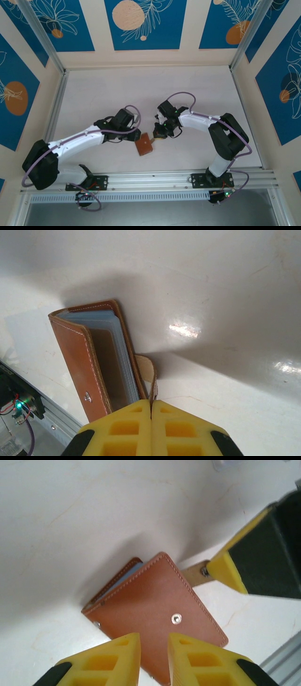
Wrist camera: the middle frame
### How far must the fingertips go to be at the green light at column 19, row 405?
About 40.8 centimeters

